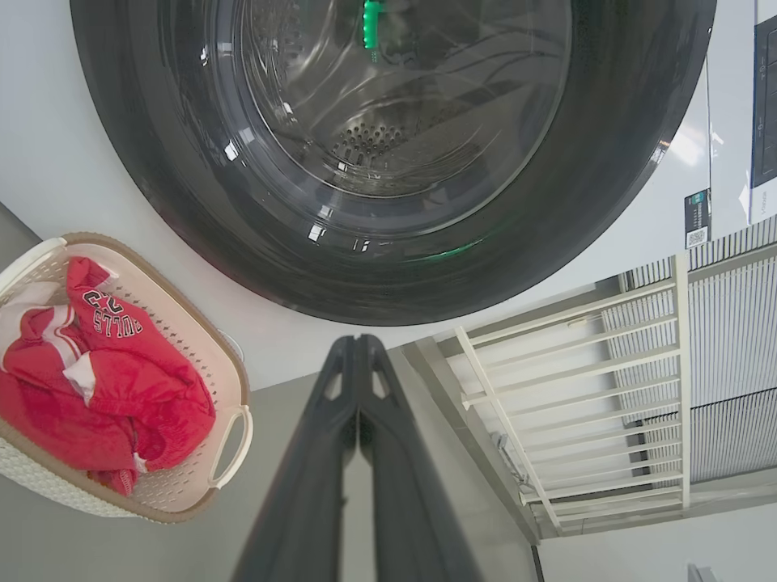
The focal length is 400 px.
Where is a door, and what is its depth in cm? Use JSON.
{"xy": [615, 162], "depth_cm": 33.4}
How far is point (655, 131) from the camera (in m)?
0.312
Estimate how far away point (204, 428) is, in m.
0.477
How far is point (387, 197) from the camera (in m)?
0.434
